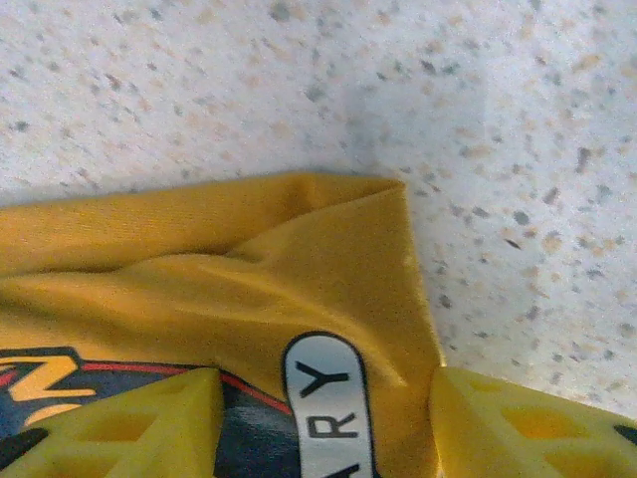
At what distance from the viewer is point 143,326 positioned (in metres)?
0.094

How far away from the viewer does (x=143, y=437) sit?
0.062 meters

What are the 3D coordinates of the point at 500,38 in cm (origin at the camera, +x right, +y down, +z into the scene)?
(3.4, -3.9, 7.3)

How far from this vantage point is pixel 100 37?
0.089 meters

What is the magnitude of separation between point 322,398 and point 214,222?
4.8cm

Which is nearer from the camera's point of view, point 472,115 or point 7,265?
point 472,115

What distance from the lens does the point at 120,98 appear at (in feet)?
0.301

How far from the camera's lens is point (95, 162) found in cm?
9.8

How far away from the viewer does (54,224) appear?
0.326ft

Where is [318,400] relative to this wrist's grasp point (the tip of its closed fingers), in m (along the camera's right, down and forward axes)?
(-0.002, 0.001, -0.004)

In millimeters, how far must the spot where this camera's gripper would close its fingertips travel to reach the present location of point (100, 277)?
62

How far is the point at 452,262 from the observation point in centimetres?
8.7

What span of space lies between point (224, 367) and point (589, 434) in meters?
0.072

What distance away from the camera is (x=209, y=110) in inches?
3.48

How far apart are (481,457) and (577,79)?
7.1 centimetres

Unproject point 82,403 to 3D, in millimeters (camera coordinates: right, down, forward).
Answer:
(-62, 42, 100)

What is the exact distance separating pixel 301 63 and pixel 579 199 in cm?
6.4

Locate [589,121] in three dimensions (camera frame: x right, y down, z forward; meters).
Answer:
(0.052, -0.023, 0.074)

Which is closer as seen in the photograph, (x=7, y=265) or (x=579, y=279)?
(x=579, y=279)

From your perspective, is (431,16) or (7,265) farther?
(7,265)

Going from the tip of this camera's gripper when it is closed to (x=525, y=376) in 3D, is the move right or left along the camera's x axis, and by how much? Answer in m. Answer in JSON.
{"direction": "right", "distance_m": 0.047}

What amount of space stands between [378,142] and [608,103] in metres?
0.043

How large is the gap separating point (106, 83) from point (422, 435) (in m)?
0.111

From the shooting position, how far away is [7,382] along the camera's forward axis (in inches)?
3.97
